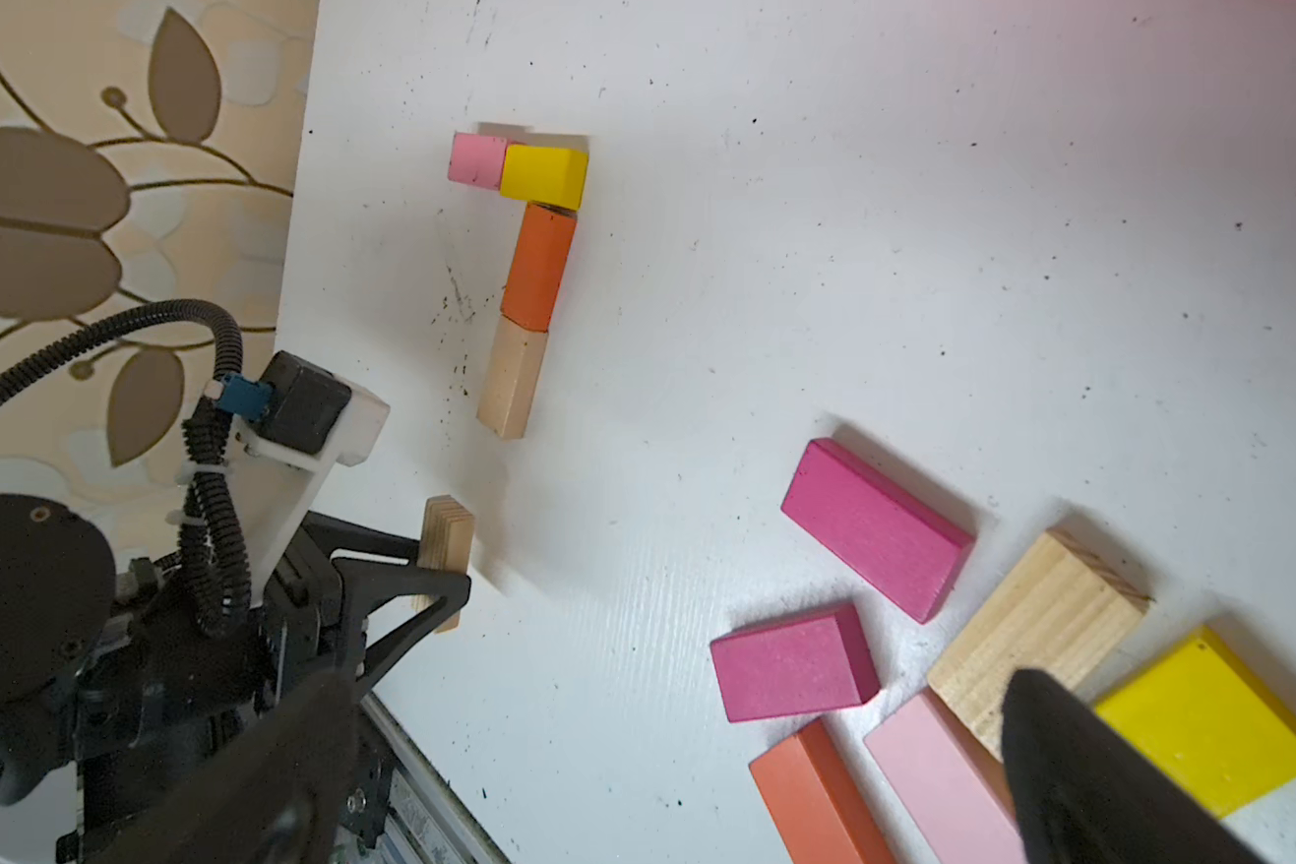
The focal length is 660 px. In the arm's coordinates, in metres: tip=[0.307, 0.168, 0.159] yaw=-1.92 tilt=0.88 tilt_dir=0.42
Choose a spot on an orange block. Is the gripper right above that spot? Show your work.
Orange block: pixel (543, 250)
Where the gripper would land: (972, 564)
Error right in the picture: about -0.204 m
Error up in the picture: about 0.124 m
Picture right, in the arm's axes = (cos(yaw), sin(yaw)) = (cos(-1.92), sin(-1.92)) = (-0.342, -0.940)
Picture up, in the arm's axes = (-sin(yaw), cos(yaw)) = (0.940, -0.342)
Move = error right * picture right + error up * picture up = -0.204 * (-0.342, -0.940) + 0.124 * (0.940, -0.342) = (0.186, 0.149) m
New position = tip + move = (0.307, 0.168) + (0.186, 0.149) = (0.493, 0.317) m
Distance to move = sqrt(0.186^2 + 0.149^2) = 0.238 m
Lined up (within 0.02 m)? 0.238 >= 0.02, so no
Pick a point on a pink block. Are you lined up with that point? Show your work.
Pink block: pixel (474, 156)
Where the gripper would land: (972, 564)
Error right in the picture: about -0.271 m
Error up in the picture: about 0.188 m
Picture right, in the arm's axes = (cos(yaw), sin(yaw)) = (cos(-1.92), sin(-1.92)) = (-0.342, -0.940)
Picture up, in the arm's axes = (-sin(yaw), cos(yaw)) = (0.940, -0.342)
Move = error right * picture right + error up * picture up = -0.271 * (-0.342, -0.940) + 0.188 * (0.940, -0.342) = (0.269, 0.190) m
New position = tip + move = (0.307, 0.168) + (0.269, 0.190) = (0.576, 0.358) m
Distance to move = sqrt(0.269^2 + 0.190^2) = 0.329 m
Lined up (within 0.02 m)? 0.329 >= 0.02, so no
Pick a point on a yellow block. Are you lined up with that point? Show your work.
Yellow block: pixel (546, 173)
Where the gripper would land: (972, 564)
Error right in the picture: about -0.202 m
Error up in the picture: about 0.162 m
Picture right, in the arm's axes = (cos(yaw), sin(yaw)) = (cos(-1.92), sin(-1.92)) = (-0.342, -0.940)
Picture up, in the arm's axes = (-sin(yaw), cos(yaw)) = (0.940, -0.342)
Move = error right * picture right + error up * picture up = -0.202 * (-0.342, -0.940) + 0.162 * (0.940, -0.342) = (0.221, 0.134) m
New position = tip + move = (0.307, 0.168) + (0.221, 0.134) = (0.528, 0.302) m
Distance to move = sqrt(0.221^2 + 0.134^2) = 0.258 m
Lined up (within 0.02 m)? 0.258 >= 0.02, so no
